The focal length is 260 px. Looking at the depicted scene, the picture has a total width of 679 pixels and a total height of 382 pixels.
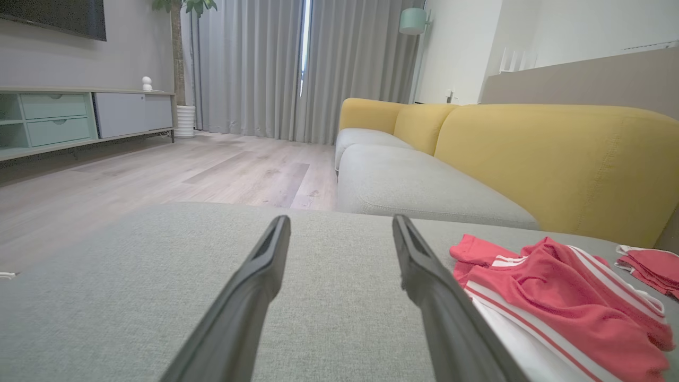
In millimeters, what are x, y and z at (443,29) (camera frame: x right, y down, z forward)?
(1070, -1772, 2594)

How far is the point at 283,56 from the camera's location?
3.425 metres

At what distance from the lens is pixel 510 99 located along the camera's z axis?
4.890 ft

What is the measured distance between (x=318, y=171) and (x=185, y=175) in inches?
40.36

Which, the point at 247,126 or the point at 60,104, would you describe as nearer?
the point at 60,104

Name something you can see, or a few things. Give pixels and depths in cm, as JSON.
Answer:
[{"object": "garment", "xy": [557, 297], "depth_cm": 22.5}]

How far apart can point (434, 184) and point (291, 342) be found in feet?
2.381

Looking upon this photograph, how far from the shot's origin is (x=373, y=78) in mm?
3533

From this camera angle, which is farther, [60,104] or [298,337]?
[60,104]

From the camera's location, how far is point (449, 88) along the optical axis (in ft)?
7.562

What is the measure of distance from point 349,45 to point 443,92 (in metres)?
1.634

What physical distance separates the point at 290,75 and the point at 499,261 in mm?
3777

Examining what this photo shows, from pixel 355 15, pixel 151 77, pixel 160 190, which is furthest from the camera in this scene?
pixel 355 15

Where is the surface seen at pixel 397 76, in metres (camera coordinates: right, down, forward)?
(0.795, -1.729, 3.534)

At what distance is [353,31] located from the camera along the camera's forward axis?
333.6cm

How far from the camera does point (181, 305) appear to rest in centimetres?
24.3

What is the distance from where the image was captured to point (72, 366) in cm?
18.0

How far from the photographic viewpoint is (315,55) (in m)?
3.425
